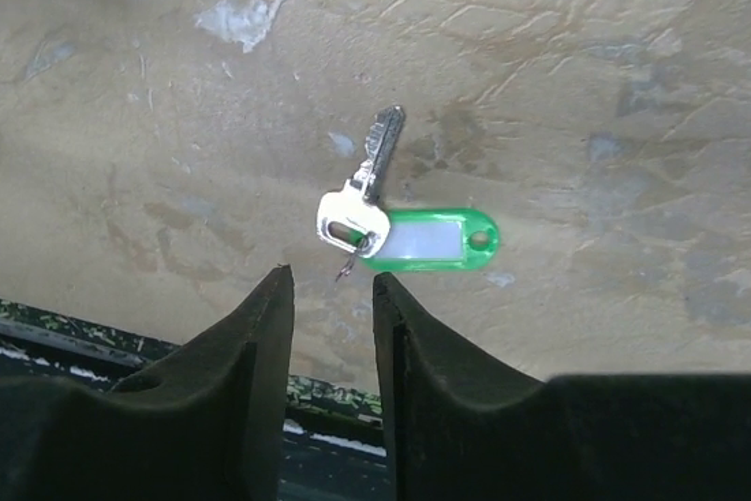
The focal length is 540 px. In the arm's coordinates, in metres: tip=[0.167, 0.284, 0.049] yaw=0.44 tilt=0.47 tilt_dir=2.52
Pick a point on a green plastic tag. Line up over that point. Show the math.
Green plastic tag: pixel (415, 239)
Spot straight below the gripper: (358, 227)
Gap right in the image ≈ 0.019 m
Gap up in the image ≈ -0.004 m
Image right, in the arm's axes = (cos(yaw), sin(yaw)) = (cos(0.44), sin(0.44)) = (0.905, 0.426)
Image up, in the arm's axes = (-sin(yaw), cos(yaw)) = (-0.426, 0.905)
Move = gap right * image right + gap up * image up = 0.019 * (0.905, 0.426) + (-0.004) * (-0.426, 0.905) = (0.019, 0.004) m
New position = tip + move = (0.167, 0.284) + (0.019, 0.004) = (0.186, 0.288) m
Length of the move = sqrt(0.019^2 + 0.004^2) = 0.019 m
Lined up already (within 0.02 m)? 0.019 < 0.02, so yes
